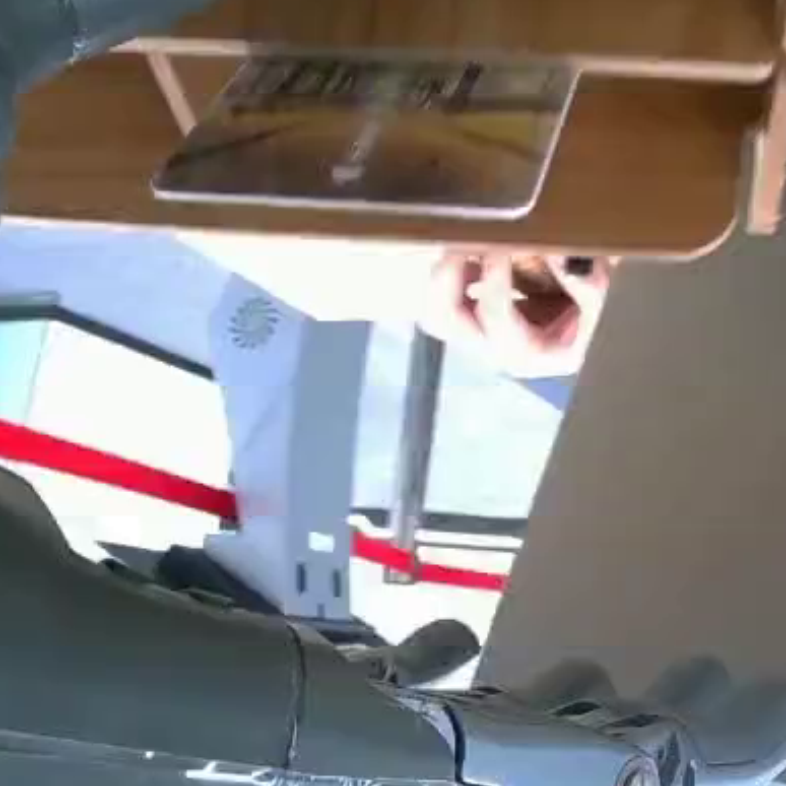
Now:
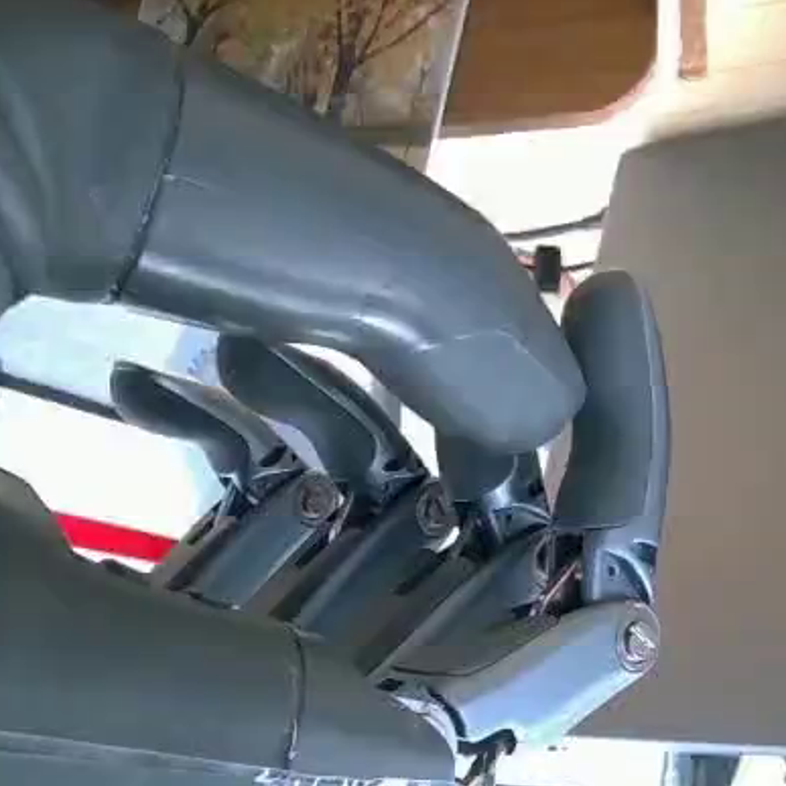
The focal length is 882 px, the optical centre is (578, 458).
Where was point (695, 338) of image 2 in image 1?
[716, 336]
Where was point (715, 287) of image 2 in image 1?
[744, 285]
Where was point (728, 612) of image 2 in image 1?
[714, 626]
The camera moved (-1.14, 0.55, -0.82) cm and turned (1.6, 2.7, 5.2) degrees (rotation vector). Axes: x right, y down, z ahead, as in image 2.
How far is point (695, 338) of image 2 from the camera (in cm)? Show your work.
Match in image 1: (716, 336)
Lens distortion: small
With the camera's turn undone = (716, 336) rotated by (-1.6, -2.7, -5.2) degrees = (663, 352)
Shift in x = 663 - 695 = -32 px
Pixels from centre = 663 - 578 = 85 px
Depth = (focal length * move right - pixels from centre * move ahead) / shift = (882 * (-1.14) - 85 * (-0.82)) / (-32) = (-1005.48 - (-69.7)) / (-32) = -935.78 / (-32) = 29.2 cm
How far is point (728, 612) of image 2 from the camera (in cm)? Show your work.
Match in image 1: (714, 626)
Lens distortion: small
With the camera's turn undone = (714, 626) rotated by (-1.6, -2.7, -5.2) degrees = (688, 639)
Shift in x = 688 - 728 = -40 px
Pixels from centre = 688 - 578 = 110 px
Depth = (focal length * move right - pixels from centre * move ahead) / shift = (882 * (-1.14) - 110 * (-0.82)) / (-40) = (-1005.48 - (-90.2)) / (-40) = -915.28 / (-40) = 22.9 cm
